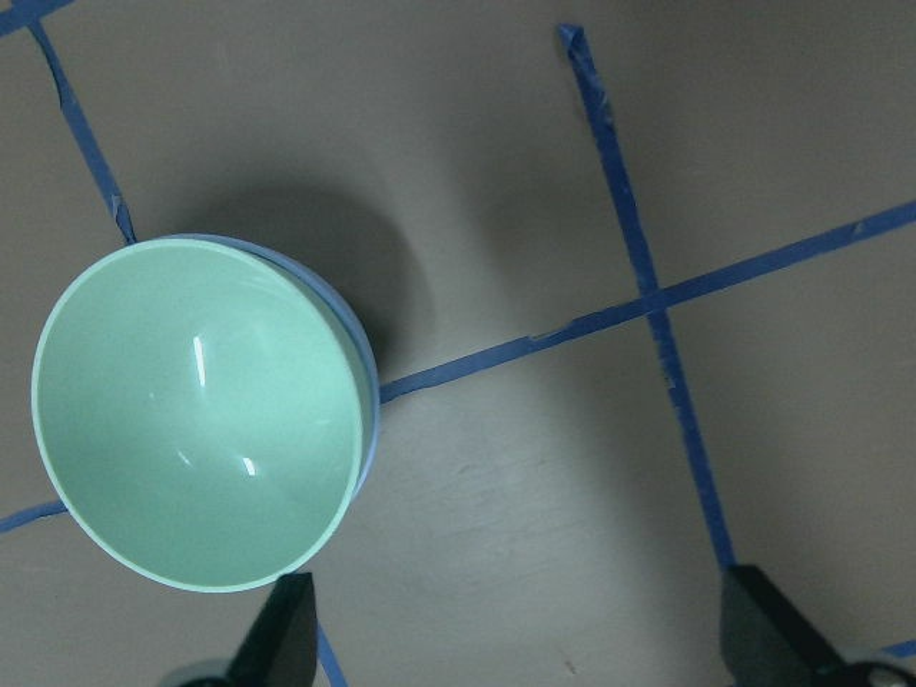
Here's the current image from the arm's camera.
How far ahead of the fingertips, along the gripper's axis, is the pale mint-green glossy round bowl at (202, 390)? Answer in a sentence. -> For the fingertips to be even with the pale mint-green glossy round bowl, the arm must advance 21.7 cm.
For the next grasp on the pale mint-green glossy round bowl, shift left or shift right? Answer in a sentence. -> With respect to the fingers, the pale mint-green glossy round bowl is located on the left.
